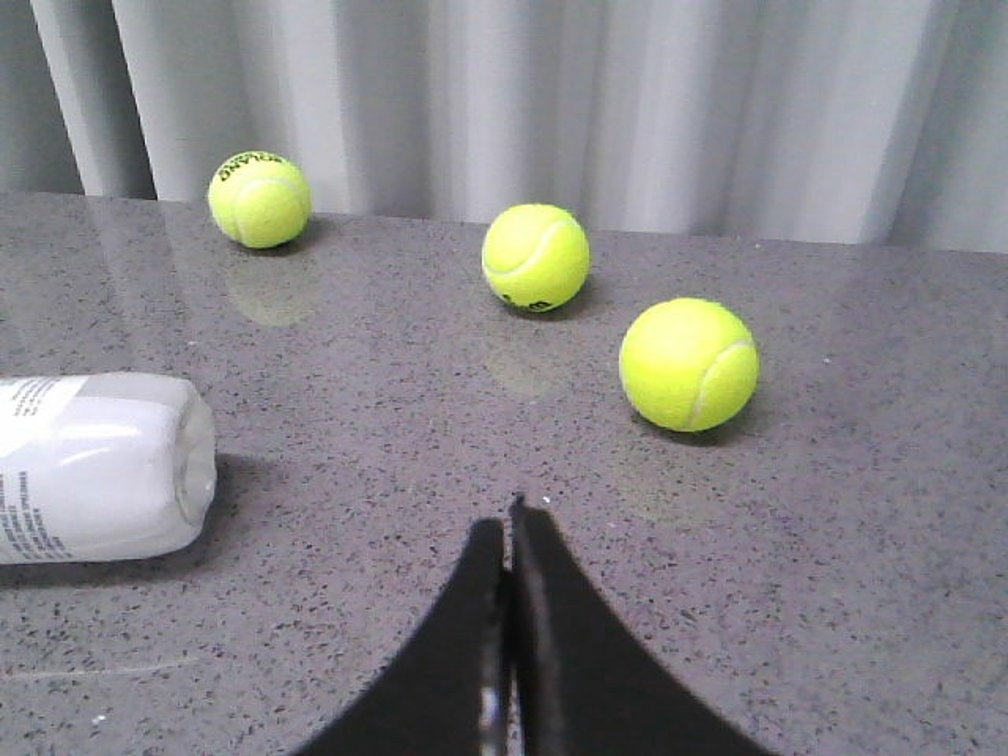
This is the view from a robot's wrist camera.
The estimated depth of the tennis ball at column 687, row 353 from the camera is 14 inches.
